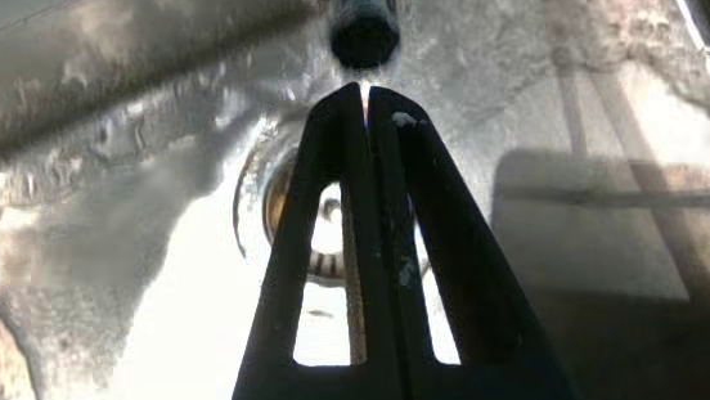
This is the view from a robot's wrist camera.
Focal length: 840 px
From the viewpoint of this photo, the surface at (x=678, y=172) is 19.5 inches away.
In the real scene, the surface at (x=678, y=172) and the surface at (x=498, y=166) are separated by 4.2 inches, point to point.
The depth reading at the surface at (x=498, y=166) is 18.9 inches.
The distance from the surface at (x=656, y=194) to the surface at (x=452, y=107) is 5.1 inches.
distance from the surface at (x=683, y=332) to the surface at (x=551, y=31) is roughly 7.5 inches
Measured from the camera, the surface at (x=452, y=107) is 18.6 inches away.
